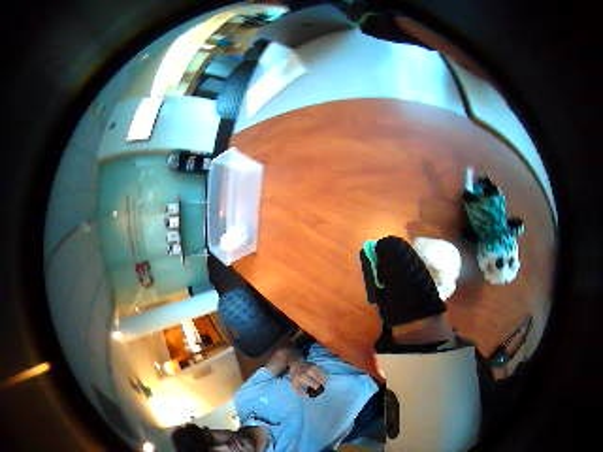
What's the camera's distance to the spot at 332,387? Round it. 0.36 m from the camera.
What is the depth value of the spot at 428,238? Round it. Roughly 0.18 m from the viewpoint.
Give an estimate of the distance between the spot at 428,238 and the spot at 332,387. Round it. About 0.50 m apart.
